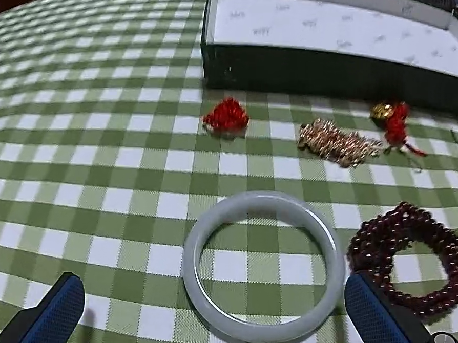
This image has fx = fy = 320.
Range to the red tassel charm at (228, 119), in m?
0.176 m or so.

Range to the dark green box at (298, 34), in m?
0.261 m or so.

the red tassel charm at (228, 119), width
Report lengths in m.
Around 0.022 m, I'd say.

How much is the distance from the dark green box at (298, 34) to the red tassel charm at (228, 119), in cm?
Around 15.1 cm, point to point.

